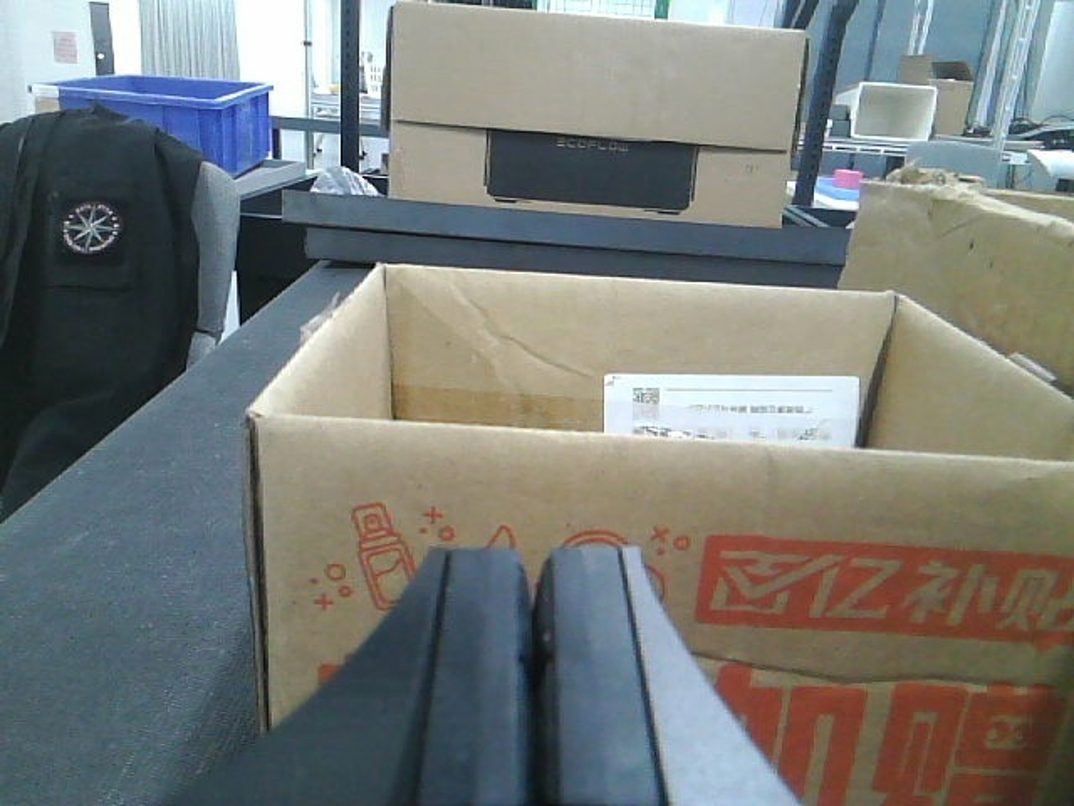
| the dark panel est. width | 7 cm |
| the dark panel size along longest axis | 25 cm |
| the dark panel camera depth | 97 cm |
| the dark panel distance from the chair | 64 cm |
